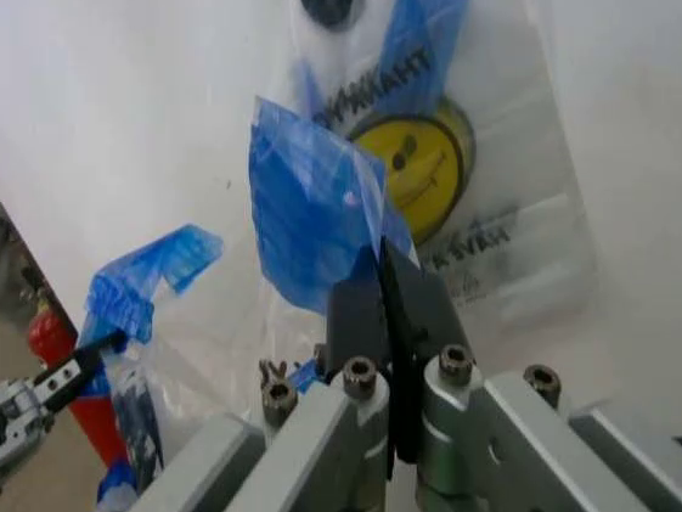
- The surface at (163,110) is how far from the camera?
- 21.4 inches.
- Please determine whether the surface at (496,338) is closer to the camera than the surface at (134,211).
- Yes.
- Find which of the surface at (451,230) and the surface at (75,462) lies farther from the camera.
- The surface at (75,462).
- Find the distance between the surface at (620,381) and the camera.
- 17.4 inches.
